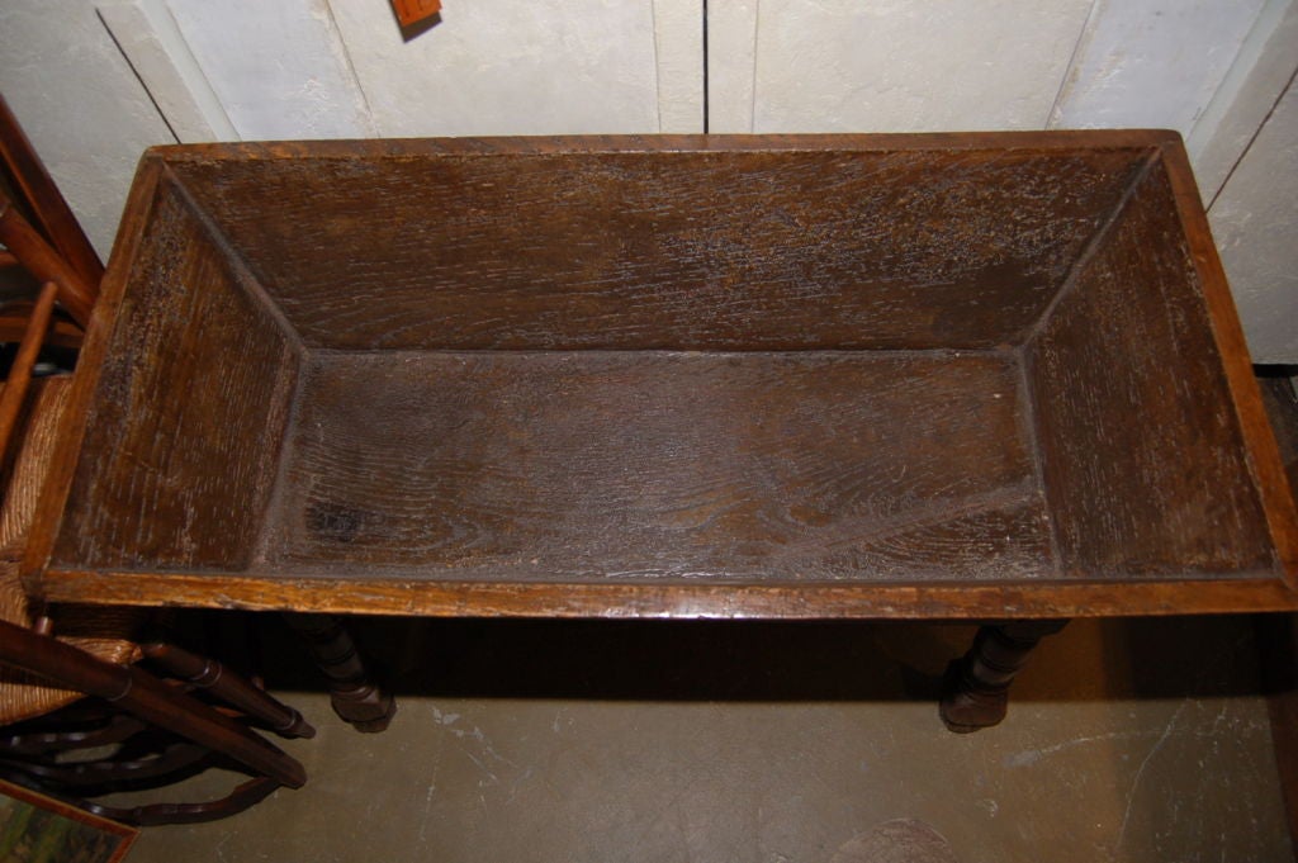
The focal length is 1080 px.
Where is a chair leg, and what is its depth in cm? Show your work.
Position in the image: (228, 688)
Edge pixels: (145, 643), (314, 735)
Span in the image = sqrt((314 - 145)^2 + (735 - 643)^2) = 192 px
True span ≈ 27.0 cm
Distance = focal length * true span / span in the image = 1080 * 27.0 / 192 = 151.9 cm
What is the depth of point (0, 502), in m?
1.463
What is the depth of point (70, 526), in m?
1.272
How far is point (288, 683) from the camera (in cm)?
181.3
